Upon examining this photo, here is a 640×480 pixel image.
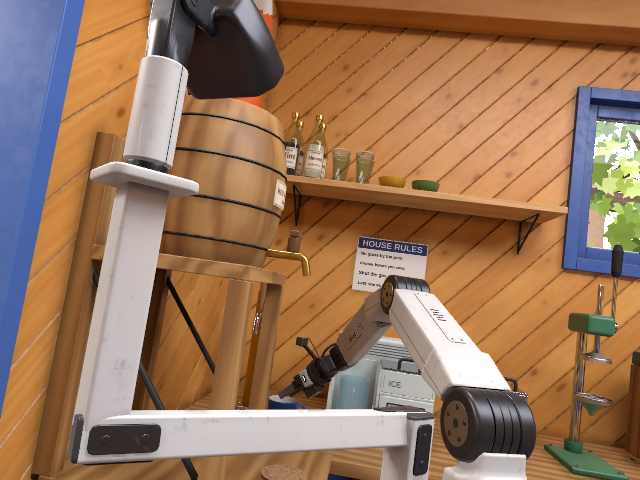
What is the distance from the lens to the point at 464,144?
5.979 feet

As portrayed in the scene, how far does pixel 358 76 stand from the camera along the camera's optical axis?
6.211ft

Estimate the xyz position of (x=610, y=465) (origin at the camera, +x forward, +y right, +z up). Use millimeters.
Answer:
(1349, 832, -646)

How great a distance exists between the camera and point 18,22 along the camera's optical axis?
686 mm

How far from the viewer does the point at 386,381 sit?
1.34 metres

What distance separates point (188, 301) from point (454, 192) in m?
1.06

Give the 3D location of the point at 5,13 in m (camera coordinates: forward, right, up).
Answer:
(0.689, -0.460, 0.332)

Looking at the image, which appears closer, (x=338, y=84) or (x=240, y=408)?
(x=240, y=408)

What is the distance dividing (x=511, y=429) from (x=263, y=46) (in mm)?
511

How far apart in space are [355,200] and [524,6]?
0.94 meters

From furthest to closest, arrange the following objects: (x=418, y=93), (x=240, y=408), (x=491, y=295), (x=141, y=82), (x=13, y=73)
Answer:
(x=418, y=93), (x=491, y=295), (x=240, y=408), (x=13, y=73), (x=141, y=82)

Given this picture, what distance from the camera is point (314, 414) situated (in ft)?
1.24

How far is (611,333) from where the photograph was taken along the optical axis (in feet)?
4.47

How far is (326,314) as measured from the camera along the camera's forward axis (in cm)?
179.7

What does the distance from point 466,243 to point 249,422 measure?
1558 mm

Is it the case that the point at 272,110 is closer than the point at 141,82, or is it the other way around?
the point at 141,82

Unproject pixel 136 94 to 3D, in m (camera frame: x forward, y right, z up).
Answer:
(0.324, -0.126, 0.100)

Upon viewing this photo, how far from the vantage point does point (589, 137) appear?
5.936 feet

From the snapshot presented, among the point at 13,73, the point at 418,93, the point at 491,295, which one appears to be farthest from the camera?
the point at 418,93

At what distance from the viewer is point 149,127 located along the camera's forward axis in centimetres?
31.7

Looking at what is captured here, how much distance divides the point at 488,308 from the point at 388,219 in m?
0.50

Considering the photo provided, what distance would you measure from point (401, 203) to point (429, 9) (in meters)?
0.74

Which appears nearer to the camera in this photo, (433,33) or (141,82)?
(141,82)
